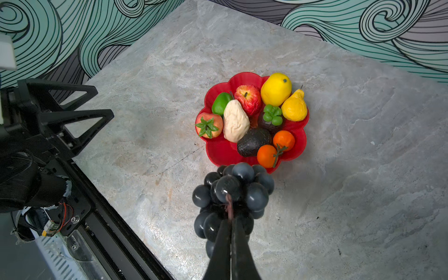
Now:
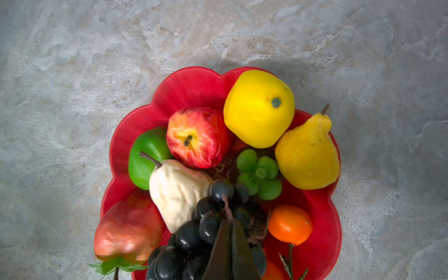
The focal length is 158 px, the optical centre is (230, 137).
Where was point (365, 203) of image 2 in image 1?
[323, 149]
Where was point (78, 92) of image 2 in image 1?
[182, 78]
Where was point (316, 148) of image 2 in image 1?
[297, 100]
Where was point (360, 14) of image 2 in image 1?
[329, 70]
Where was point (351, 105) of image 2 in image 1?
[321, 106]
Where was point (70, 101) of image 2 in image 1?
[176, 81]
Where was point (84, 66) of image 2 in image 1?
[187, 67]
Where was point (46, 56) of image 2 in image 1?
[168, 60]
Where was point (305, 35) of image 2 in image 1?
[302, 74]
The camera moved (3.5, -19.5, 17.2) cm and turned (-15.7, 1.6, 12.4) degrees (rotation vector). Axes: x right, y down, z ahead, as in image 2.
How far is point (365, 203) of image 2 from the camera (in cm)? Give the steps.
Same point in image 1: (323, 149)
Lens distortion: small
Without the rotation = (323, 149) rotated by (15.7, -1.6, -12.4) degrees = (316, 85)
Shift in y = 85 − 203 = -118 px
Pixels from centre = 85 − 137 = -52 px
Depth = (focal length × move down − pixels from centre × move ahead) ÷ shift = (158 × (-19.5) − (-52) × 17.2) ÷ (-118) = (-3081 − (-894.4)) ÷ (-118) = -2186.6 ÷ (-118) = 18.5 cm
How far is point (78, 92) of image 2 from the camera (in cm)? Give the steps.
Same point in image 1: (182, 78)
Lens distortion: small
Without the rotation = (182, 78) rotated by (15.7, -1.6, -12.4) degrees = (151, 36)
Shift in x = 151 − 78 = 73 px
Pixels from centre = 151 − 230 = -79 px
Depth = (focal length × move right − pixels from centre × move ahead) ÷ shift = (158 × 3.5 − (-79) × 17.2) ÷ 73 = (553 − (-1358.8)) ÷ 73 = 1911.8 ÷ 73 = 26.2 cm
